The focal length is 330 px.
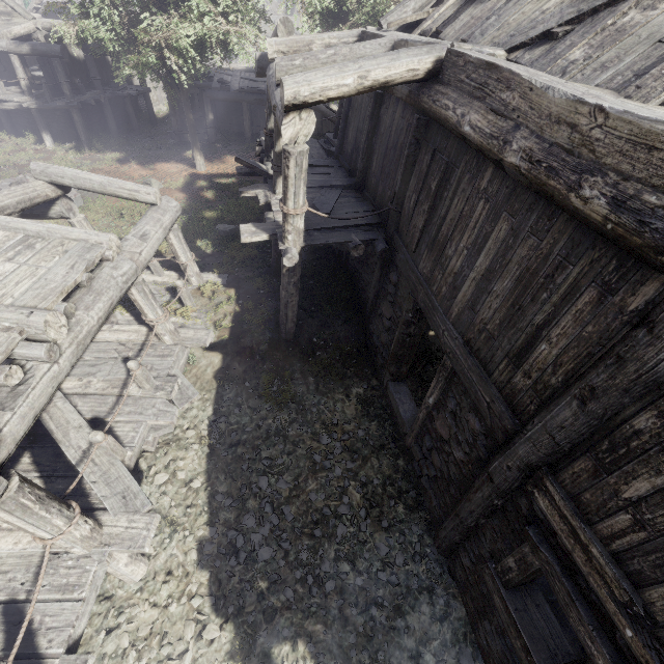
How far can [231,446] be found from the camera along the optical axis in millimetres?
7305

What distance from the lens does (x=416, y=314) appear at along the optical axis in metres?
6.15

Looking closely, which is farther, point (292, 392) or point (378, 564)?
point (292, 392)

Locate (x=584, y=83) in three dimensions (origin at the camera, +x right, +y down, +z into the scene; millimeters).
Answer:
(3004, -2954, 3947)

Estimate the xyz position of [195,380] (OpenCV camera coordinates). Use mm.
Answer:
(-3323, 1175, 8086)

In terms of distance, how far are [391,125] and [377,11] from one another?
8.96m

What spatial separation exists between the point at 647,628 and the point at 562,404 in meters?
1.83

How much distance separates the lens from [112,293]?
18.7 feet

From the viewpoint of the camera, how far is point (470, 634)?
5.60 meters

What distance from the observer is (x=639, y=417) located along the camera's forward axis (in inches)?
103

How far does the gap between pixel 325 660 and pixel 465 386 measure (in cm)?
494

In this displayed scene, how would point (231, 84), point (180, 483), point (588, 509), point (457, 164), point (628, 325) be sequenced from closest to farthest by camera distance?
1. point (628, 325)
2. point (588, 509)
3. point (457, 164)
4. point (180, 483)
5. point (231, 84)

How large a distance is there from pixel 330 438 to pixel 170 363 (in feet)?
13.0

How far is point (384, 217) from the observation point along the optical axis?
7195mm

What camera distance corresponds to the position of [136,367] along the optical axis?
635 centimetres

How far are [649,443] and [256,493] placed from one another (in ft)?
20.5

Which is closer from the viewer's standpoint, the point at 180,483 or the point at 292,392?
the point at 180,483

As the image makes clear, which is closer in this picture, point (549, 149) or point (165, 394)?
point (549, 149)

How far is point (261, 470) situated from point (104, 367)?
161 inches

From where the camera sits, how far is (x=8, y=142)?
19969mm

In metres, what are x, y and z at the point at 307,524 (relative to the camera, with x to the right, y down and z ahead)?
(-0.48, 3.75, 6.48)

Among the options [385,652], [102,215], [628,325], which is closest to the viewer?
[628,325]

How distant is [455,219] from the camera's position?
15.8ft
